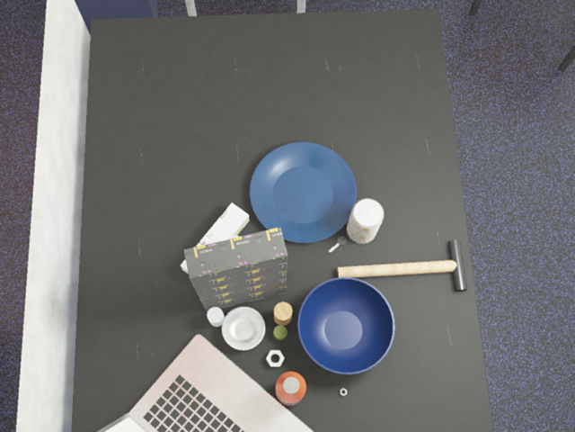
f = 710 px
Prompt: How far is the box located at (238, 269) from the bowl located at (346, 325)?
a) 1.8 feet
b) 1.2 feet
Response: b

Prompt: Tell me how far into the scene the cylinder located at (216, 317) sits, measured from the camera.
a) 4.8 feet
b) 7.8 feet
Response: a

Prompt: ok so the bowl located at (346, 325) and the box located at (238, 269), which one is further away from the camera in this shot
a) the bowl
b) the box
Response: a

